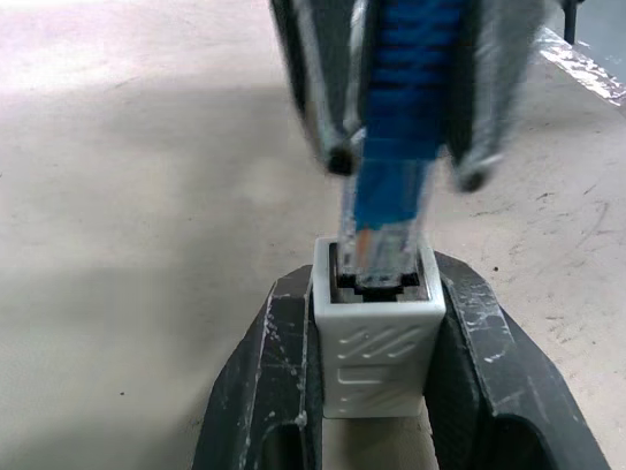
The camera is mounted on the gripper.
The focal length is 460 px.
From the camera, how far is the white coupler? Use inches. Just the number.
3
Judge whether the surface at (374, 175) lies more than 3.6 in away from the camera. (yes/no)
No.
